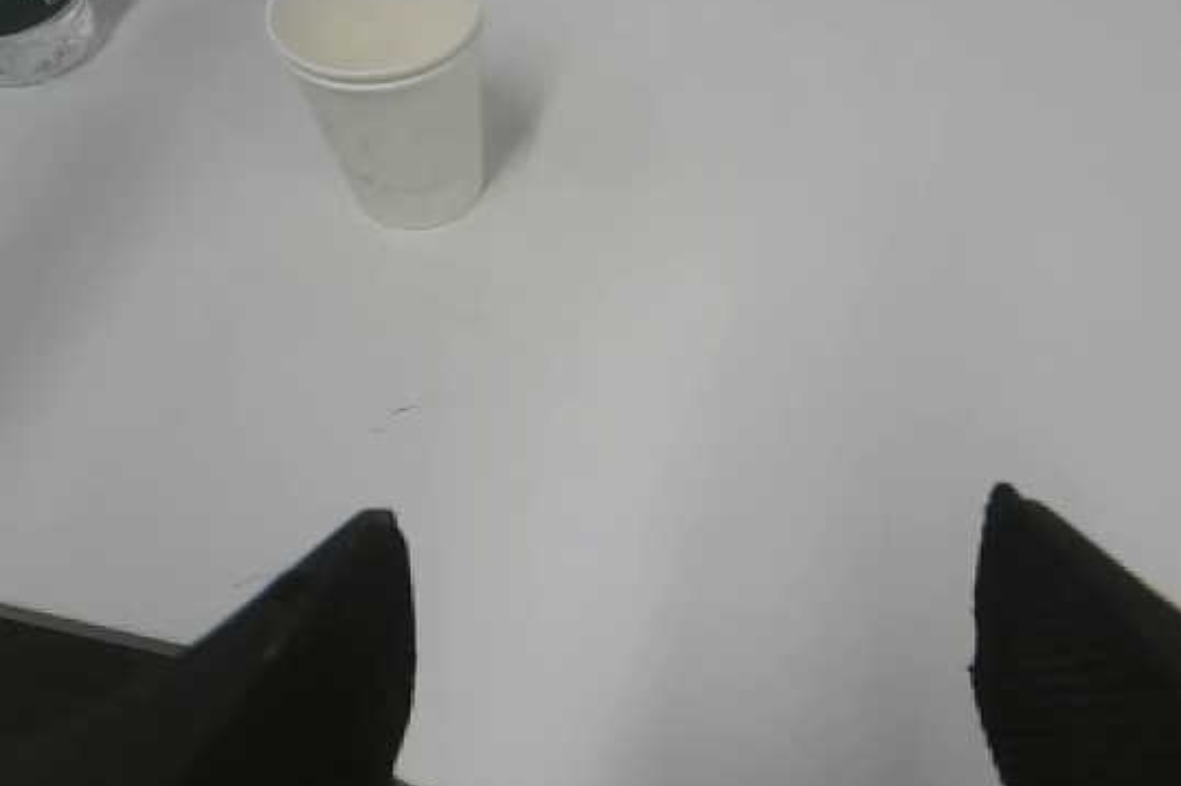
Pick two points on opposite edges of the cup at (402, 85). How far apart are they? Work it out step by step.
Physical size ~ 5.7 cm
Endpoints: (301, 85), (479, 85)
Size in pixels = 479 - 301 = 178 px
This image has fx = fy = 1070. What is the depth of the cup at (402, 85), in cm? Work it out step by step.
Depth = focal length * physical size / size in pixels = 1070 * 5.7 / 178 = 34.3 cm
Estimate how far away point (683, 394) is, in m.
0.383
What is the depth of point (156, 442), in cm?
35.9
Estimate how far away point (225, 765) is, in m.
0.075
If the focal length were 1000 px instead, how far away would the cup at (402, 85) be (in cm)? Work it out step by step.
Depth = focal length * physical size / size in pixels = 1000 * 5.7 / 178 = 32.0 cm
